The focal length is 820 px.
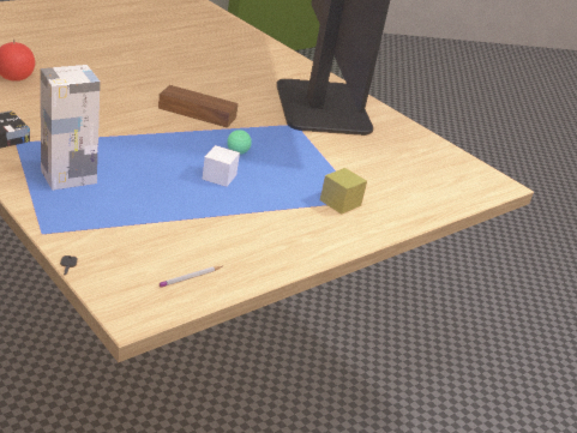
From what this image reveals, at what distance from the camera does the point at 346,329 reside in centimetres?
208.7

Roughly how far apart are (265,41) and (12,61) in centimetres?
63.3

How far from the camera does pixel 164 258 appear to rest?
3.780 feet

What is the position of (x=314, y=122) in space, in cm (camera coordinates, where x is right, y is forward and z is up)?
(5.0, 156.5, 17.8)

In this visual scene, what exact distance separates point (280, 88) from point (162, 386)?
71.1cm

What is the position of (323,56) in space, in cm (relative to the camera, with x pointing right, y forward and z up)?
(6.6, 156.0, 30.3)

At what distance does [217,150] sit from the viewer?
134.5cm

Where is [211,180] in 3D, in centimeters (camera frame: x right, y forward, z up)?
(-12.6, 134.1, 5.9)

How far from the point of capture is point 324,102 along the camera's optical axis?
5.409ft

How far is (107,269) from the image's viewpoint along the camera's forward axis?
111.0 cm

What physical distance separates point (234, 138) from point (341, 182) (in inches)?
8.63

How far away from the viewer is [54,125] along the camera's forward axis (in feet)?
3.902

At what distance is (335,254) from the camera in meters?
1.227

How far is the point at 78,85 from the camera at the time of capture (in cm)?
117.5

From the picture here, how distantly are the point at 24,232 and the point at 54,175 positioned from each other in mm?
121

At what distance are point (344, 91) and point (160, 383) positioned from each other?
761 millimetres

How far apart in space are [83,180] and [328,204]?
395 mm

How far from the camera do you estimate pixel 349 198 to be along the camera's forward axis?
4.315 feet
